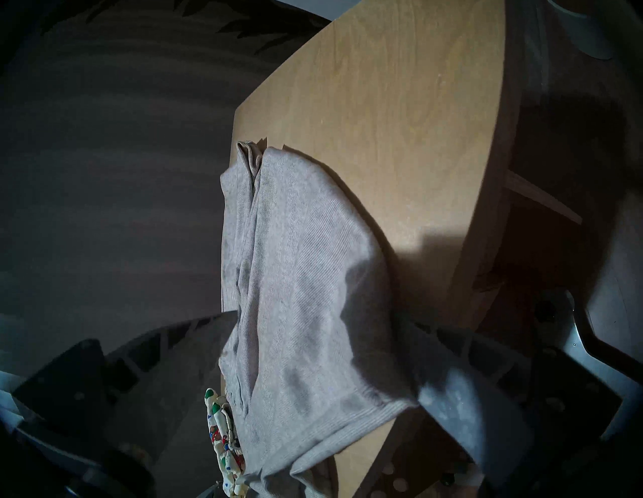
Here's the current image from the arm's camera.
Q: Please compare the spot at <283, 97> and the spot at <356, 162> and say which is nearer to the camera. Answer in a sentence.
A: Of the spot at <283, 97> and the spot at <356, 162>, the shallower in depth is the spot at <356, 162>.
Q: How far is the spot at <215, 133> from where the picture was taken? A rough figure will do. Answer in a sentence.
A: The spot at <215, 133> sits 958 mm from the camera.
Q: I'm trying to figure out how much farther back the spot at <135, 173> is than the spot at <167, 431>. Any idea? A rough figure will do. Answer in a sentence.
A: Measured from the camera, the spot at <135, 173> sits behind the spot at <167, 431> by 806 mm.
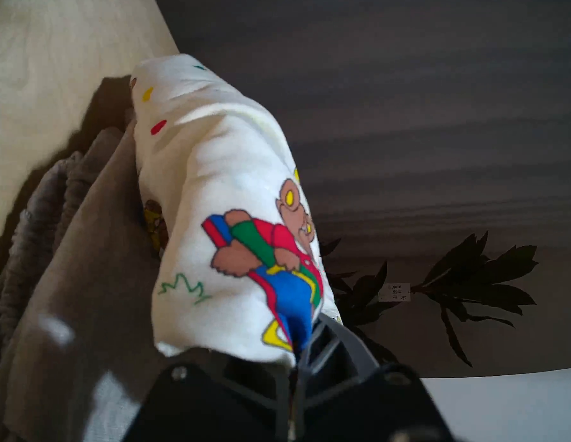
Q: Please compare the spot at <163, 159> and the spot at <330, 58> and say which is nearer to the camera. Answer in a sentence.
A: Of the spot at <163, 159> and the spot at <330, 58>, the shallower in depth is the spot at <163, 159>.
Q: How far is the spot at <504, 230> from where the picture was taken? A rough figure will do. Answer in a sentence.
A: The spot at <504, 230> sits 1233 mm from the camera.
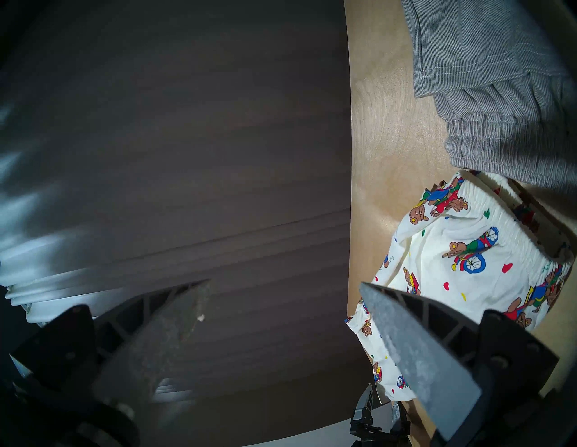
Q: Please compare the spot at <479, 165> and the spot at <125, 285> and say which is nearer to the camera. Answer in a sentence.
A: Of the spot at <479, 165> and the spot at <125, 285>, the shallower in depth is the spot at <479, 165>.
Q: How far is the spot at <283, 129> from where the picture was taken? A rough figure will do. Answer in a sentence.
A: The spot at <283, 129> sits 835 mm from the camera.
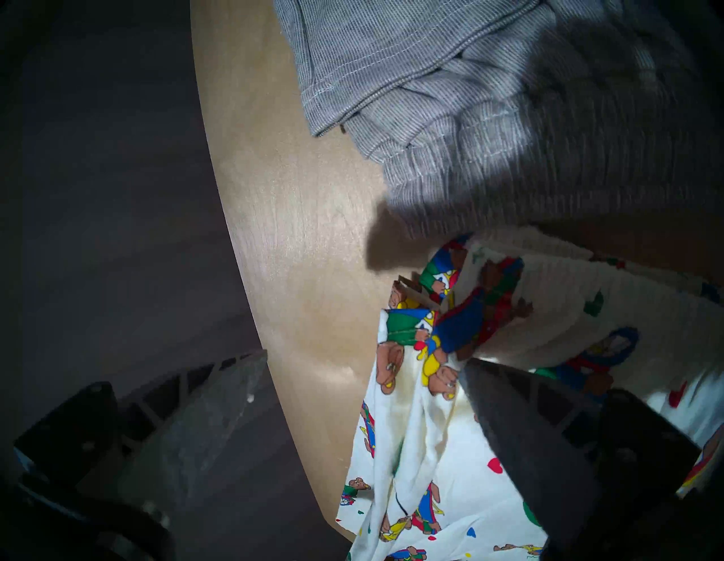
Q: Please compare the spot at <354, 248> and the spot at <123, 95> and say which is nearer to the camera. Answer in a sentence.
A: Of the spot at <354, 248> and the spot at <123, 95>, the shallower in depth is the spot at <354, 248>.
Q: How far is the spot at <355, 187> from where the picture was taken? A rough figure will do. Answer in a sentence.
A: The spot at <355, 187> sits 166 mm from the camera.
